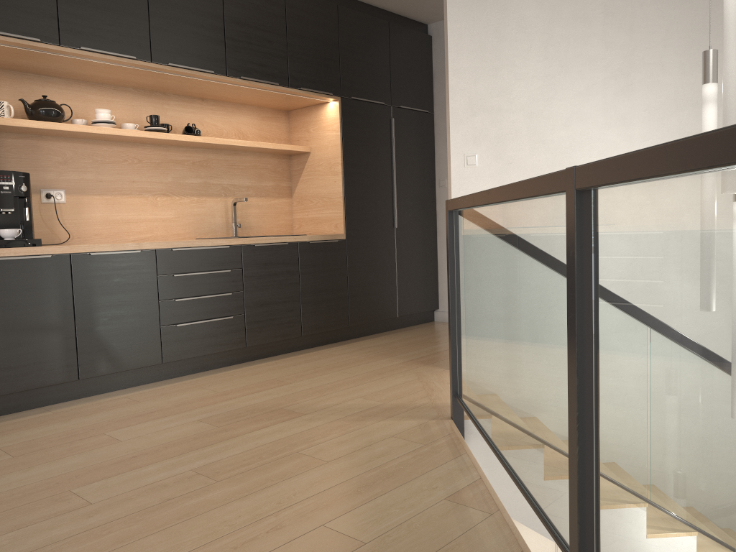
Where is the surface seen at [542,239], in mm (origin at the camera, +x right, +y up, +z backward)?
(440, 92, -1608)

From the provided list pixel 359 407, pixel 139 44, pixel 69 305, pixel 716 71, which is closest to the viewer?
pixel 716 71

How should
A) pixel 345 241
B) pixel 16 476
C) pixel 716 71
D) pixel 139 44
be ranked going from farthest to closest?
1. pixel 345 241
2. pixel 139 44
3. pixel 716 71
4. pixel 16 476

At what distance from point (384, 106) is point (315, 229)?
1172 mm

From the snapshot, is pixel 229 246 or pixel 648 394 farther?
pixel 229 246

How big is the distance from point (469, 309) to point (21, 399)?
238 cm

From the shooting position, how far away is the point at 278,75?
4.44 m

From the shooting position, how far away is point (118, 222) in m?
4.23

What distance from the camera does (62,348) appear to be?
3.40 m

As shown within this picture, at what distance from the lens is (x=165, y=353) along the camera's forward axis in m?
3.85

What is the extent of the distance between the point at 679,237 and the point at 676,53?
3.41 m

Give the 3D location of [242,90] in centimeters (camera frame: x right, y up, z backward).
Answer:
(-88, 130, -447)

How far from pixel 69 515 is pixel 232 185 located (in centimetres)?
320

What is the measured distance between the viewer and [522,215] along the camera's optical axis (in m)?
1.77

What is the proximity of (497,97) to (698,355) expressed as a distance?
3.11 metres

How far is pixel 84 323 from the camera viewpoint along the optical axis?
3.49 meters

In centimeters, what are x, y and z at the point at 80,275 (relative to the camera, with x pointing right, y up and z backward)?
(-156, 0, -346)

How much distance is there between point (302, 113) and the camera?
516 cm

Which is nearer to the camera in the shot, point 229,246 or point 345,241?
point 229,246

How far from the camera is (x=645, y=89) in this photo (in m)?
3.82

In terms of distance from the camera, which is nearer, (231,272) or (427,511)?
(427,511)

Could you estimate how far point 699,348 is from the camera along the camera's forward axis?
92 cm

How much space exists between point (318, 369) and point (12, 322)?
1.73 meters
